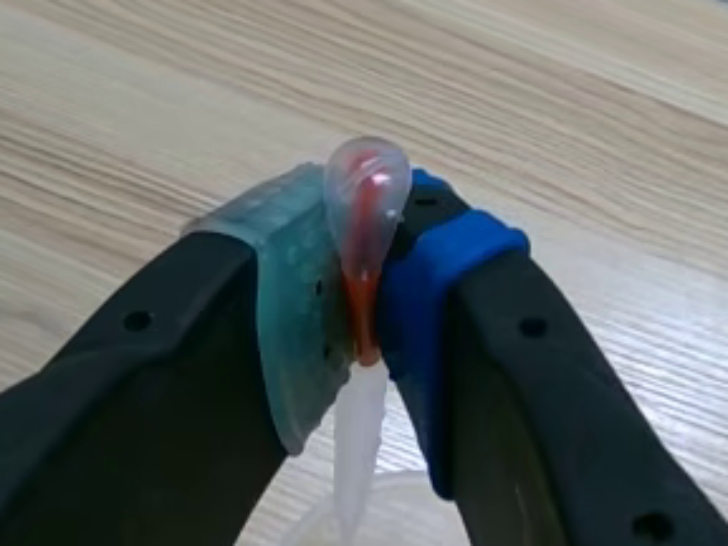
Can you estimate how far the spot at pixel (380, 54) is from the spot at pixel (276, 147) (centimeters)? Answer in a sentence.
A string stretched from the spot at pixel (276, 147) to the spot at pixel (380, 54) would measure 6.5cm.

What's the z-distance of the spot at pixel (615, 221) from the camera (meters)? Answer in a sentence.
The spot at pixel (615, 221) sits 0.392m from the camera.

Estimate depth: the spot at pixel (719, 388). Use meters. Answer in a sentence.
Measured from the camera, the spot at pixel (719, 388) is 0.364m away.

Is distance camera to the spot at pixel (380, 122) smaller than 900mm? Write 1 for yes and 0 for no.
1

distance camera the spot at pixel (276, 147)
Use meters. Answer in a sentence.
In camera coordinates, the spot at pixel (276, 147) has a depth of 0.395m.

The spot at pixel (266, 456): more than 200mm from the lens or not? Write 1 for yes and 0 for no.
0

